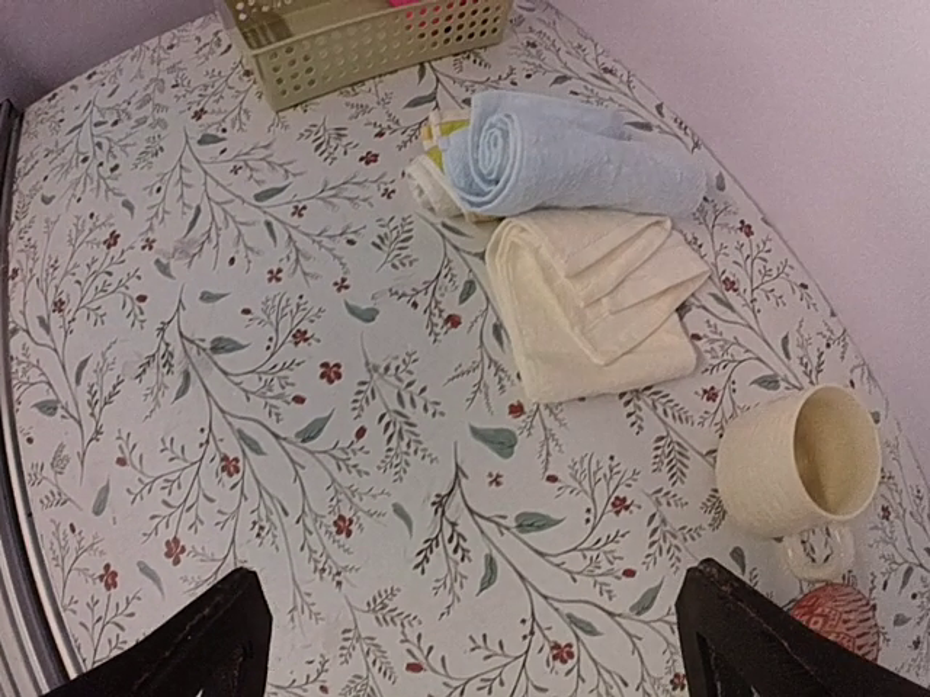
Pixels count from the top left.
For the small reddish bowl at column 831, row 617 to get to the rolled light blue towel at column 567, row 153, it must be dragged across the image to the left.
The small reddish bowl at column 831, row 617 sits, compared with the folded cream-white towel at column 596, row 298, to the right in the photo.
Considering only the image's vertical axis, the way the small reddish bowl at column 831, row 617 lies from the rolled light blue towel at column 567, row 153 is down.
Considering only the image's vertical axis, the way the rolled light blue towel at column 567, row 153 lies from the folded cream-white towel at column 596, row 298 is up.
